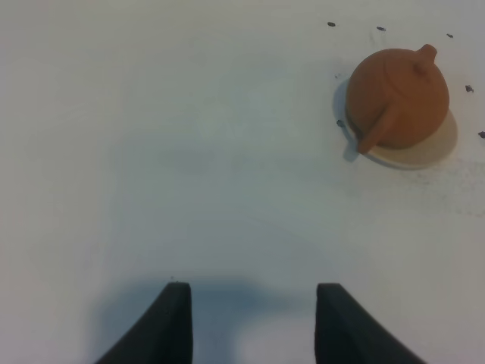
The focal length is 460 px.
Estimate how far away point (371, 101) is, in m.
0.369
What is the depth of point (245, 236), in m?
0.330
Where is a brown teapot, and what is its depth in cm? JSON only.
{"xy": [398, 98], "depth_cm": 35.8}
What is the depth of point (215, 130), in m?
0.386
